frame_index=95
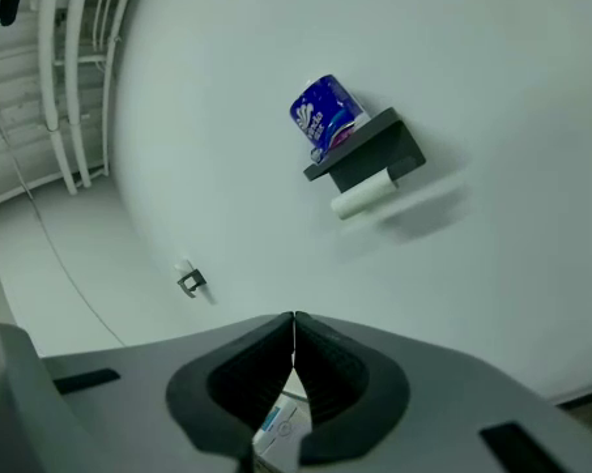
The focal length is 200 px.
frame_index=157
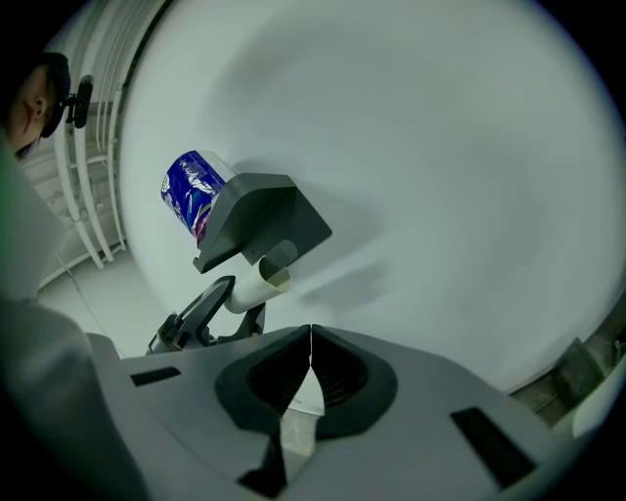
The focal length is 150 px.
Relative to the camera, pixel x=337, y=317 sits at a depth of 25.2 cm.
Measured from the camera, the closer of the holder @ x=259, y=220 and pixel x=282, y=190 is pixel x=282, y=190.
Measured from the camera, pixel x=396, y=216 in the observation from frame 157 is 15.5 cm away.
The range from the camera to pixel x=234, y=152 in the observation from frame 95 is 51.5 cm.
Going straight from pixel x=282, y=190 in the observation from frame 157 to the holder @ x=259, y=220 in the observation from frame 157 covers 7.4 cm.
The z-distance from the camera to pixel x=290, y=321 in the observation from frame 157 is 30.7 cm.
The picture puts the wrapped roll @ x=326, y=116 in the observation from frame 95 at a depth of 25.0 cm.
